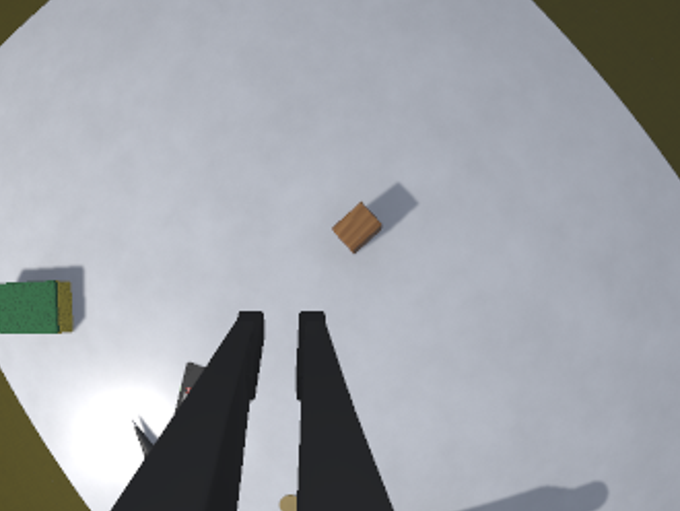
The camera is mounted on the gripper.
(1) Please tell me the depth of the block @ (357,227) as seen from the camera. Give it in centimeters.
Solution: 45.6
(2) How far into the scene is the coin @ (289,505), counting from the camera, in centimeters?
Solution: 48.3
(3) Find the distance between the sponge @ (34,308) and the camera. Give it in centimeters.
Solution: 48.0
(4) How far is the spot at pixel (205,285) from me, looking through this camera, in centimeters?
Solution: 50.6
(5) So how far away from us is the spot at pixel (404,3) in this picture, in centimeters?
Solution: 51.5
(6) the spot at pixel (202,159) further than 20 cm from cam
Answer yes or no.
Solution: yes
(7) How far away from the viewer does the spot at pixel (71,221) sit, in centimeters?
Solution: 52.0
